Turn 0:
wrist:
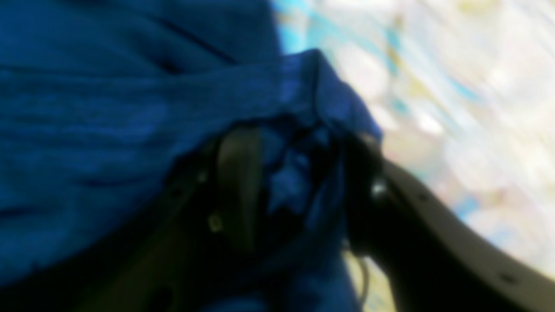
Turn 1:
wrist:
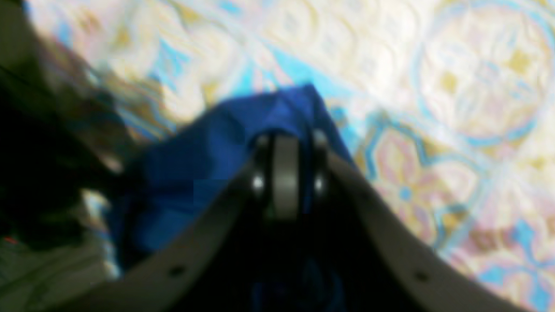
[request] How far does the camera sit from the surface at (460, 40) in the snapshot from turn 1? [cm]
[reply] 17.4
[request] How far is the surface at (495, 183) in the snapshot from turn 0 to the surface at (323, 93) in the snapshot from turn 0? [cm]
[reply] 10.7
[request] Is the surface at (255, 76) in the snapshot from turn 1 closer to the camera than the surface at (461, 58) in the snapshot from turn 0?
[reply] no
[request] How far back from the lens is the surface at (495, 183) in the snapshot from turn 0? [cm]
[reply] 14.3
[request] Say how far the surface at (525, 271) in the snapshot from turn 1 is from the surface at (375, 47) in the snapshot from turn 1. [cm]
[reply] 17.1
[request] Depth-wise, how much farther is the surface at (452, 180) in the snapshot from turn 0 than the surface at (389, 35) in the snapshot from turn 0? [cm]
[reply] 2.6
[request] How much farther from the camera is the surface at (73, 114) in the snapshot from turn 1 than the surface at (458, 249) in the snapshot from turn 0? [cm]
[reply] 16.8
